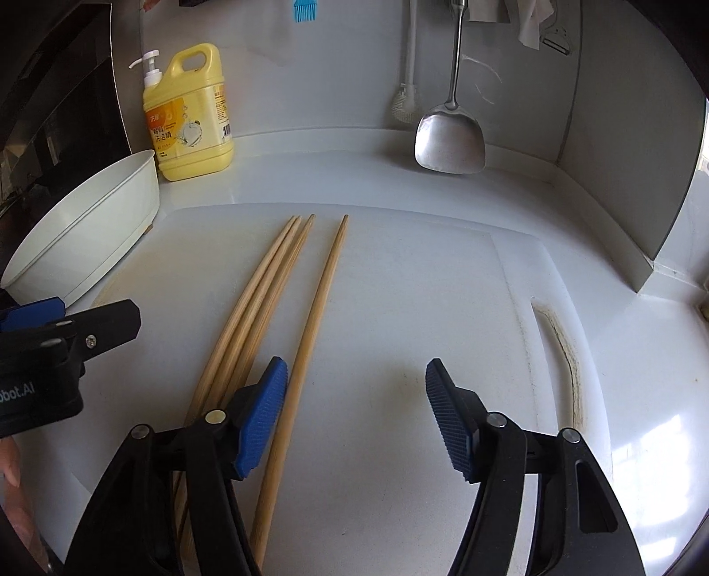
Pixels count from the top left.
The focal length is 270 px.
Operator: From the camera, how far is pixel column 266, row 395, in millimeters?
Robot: approx. 90mm
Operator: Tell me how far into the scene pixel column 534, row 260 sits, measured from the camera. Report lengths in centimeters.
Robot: approx. 18.9cm
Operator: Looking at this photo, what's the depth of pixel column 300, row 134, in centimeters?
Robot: approx. 36.2cm
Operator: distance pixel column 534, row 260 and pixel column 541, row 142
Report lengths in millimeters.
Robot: approx. 310mm
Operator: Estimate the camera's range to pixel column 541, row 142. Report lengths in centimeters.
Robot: approx. 31.8cm
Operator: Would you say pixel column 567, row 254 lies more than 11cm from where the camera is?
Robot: yes
